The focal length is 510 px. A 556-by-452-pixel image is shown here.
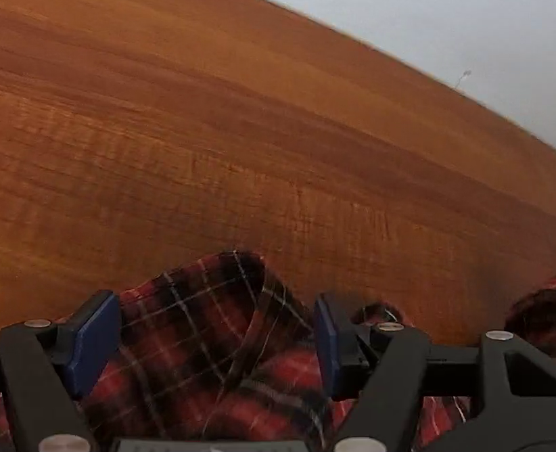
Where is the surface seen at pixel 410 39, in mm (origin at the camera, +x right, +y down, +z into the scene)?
(103, -139, 359)

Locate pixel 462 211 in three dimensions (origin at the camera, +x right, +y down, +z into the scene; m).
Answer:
(0.129, -0.008, 0.341)

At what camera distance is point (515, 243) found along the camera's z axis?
1.166 ft

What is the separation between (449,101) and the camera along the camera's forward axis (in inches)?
15.38

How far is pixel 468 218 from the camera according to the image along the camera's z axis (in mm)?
342

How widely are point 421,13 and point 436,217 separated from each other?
147 millimetres

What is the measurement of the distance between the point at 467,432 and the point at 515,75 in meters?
0.397

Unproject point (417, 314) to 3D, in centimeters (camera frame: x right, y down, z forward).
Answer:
(8.1, 5.2, 28.4)

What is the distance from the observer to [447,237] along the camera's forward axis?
324 millimetres

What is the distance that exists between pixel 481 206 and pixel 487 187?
2.3cm

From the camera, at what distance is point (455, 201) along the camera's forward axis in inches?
13.45

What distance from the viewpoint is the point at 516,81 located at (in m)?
0.390

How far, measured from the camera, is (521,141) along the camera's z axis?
0.422 m

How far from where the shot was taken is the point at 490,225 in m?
0.350

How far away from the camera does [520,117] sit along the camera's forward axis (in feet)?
1.401

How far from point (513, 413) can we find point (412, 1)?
326 millimetres
